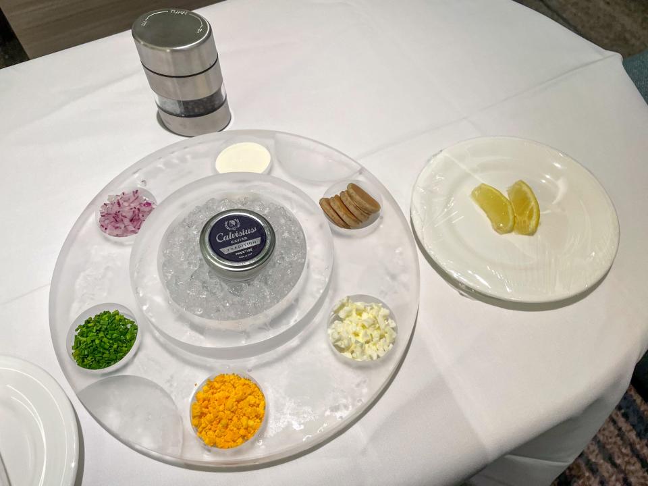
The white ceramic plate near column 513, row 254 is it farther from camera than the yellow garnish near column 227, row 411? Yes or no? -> Yes
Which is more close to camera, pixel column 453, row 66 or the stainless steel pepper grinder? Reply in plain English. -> Pretty sure it's the stainless steel pepper grinder.
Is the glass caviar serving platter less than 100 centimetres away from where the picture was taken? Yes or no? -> Yes
